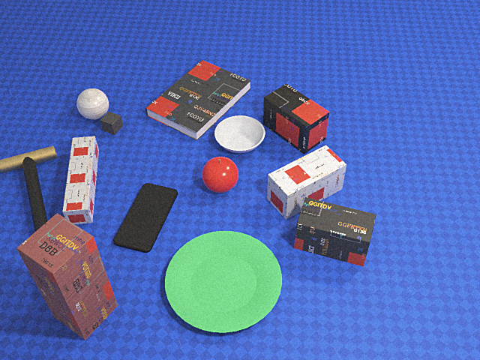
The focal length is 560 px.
- Measured from the camera, is the box at (305, 181) farther than the block at (111, 123)?
A) No
B) Yes
- A
- Range to the phone at (145, 217)?
A) 12.1 centimeters
B) 103.3 centimeters
C) 50.5 centimeters
D) 24.7 centimeters
- B
- Say the depth of the bowl at (239, 133).
A) 358.1 centimeters
B) 205.8 centimeters
C) 118.2 centimeters
- C
- Tell me if point (229, 95) is beyond 50 centimeters from the camera.
A) No
B) Yes
- B
